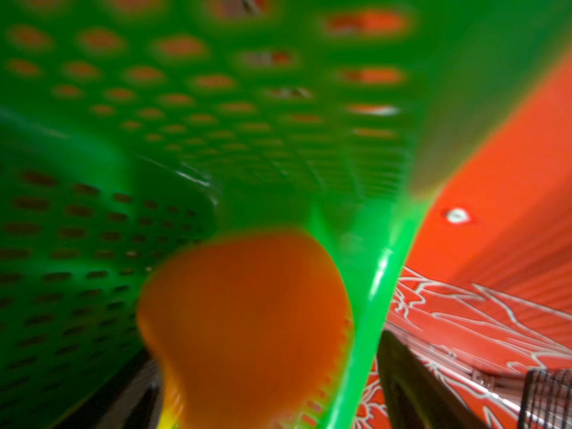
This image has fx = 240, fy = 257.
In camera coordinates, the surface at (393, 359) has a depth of 8.6cm.
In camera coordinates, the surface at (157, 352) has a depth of 7.9cm.
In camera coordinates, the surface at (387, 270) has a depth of 11.6cm.
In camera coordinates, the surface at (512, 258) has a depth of 21.9cm.
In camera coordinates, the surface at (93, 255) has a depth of 7.7cm.
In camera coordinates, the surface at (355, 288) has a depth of 12.0cm.
